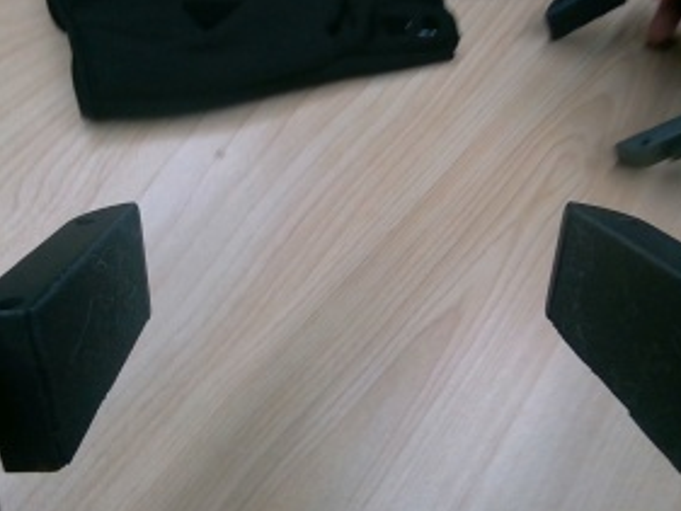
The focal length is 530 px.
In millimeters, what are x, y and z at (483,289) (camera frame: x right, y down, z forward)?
(56, 13, 212)

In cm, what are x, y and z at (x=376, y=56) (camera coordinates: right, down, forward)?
(1.7, -9.2, 24.1)

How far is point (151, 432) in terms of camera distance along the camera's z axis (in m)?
0.17

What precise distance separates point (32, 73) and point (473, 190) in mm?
195

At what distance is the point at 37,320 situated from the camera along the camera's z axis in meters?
0.07

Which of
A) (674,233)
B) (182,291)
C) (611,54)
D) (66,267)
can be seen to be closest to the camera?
(66,267)

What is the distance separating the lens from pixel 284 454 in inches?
6.75

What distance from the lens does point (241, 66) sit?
0.22 meters

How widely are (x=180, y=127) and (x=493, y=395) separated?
0.532ft

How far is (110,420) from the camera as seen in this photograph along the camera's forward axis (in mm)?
165

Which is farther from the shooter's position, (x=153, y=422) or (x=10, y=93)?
(x=10, y=93)

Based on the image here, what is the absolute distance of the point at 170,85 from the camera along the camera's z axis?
8.05 inches

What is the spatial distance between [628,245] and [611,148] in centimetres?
20.6

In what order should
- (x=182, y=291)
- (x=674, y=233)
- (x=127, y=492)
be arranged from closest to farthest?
(x=127, y=492) → (x=182, y=291) → (x=674, y=233)

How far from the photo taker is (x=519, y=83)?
0.27m

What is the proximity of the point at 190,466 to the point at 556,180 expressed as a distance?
19.5cm

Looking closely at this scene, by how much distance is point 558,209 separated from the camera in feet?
0.78

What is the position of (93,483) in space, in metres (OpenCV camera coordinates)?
(-0.075, 0.069, 0.157)

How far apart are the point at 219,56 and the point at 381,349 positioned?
0.14 m

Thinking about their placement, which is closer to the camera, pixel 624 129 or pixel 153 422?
pixel 153 422

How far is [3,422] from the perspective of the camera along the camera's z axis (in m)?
0.07

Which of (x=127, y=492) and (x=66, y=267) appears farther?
(x=127, y=492)

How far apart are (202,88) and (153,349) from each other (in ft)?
0.35
